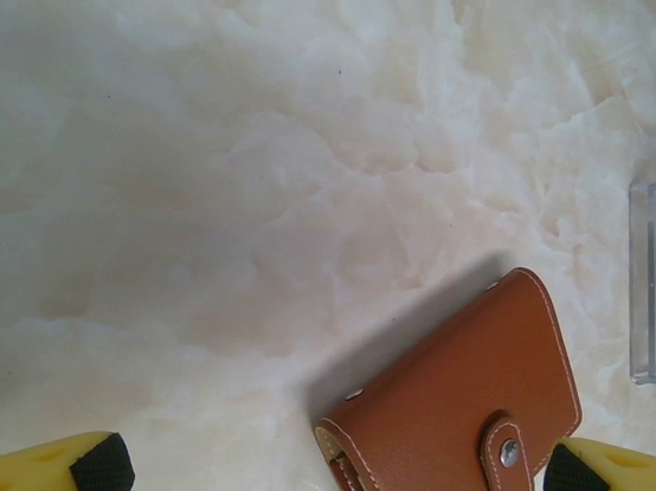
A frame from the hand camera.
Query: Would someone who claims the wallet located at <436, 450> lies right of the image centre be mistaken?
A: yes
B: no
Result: B
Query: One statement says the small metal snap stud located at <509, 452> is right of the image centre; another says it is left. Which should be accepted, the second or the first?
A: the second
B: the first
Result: B
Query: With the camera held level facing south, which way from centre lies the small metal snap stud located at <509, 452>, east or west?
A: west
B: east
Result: A
